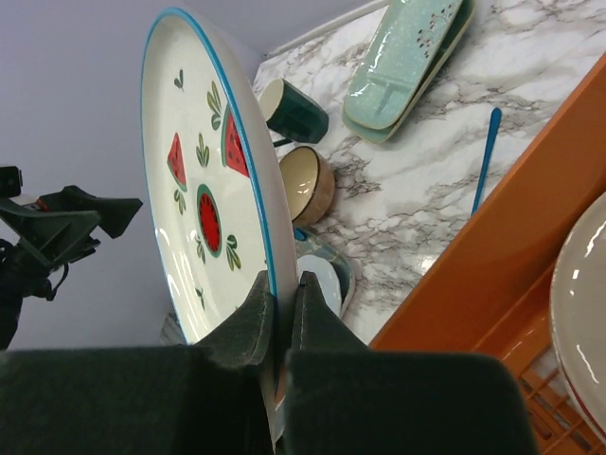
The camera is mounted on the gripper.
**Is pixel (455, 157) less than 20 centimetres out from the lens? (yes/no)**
no

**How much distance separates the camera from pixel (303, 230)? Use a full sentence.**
From where the picture was taken, pixel (303, 230) is about 60.8 centimetres away.

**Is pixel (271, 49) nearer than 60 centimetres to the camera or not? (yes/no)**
no

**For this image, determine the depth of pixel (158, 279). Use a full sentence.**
The depth of pixel (158, 279) is 95.4 centimetres.

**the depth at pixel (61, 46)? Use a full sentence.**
The range from the camera to pixel (61, 46) is 75.8 centimetres.

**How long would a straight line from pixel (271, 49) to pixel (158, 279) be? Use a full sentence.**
As the crow flies, pixel (271, 49) to pixel (158, 279) is 66.4 centimetres.

